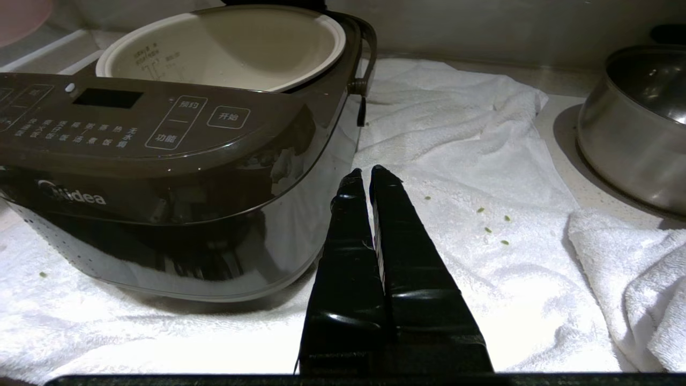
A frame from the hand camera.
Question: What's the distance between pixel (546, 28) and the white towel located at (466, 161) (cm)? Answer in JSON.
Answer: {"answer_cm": 32.1}

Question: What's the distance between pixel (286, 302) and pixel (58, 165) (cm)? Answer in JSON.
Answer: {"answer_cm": 20.8}

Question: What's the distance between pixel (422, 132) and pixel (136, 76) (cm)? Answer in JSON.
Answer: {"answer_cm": 35.8}

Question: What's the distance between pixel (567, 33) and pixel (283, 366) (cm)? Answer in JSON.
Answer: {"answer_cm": 67.0}

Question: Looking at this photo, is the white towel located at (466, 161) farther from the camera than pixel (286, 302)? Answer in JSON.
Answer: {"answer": true}

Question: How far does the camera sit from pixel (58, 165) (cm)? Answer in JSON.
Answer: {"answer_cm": 18.2}

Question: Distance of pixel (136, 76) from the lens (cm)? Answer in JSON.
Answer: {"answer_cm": 34.5}

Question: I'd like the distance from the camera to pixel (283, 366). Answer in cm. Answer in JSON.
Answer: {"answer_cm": 28.0}

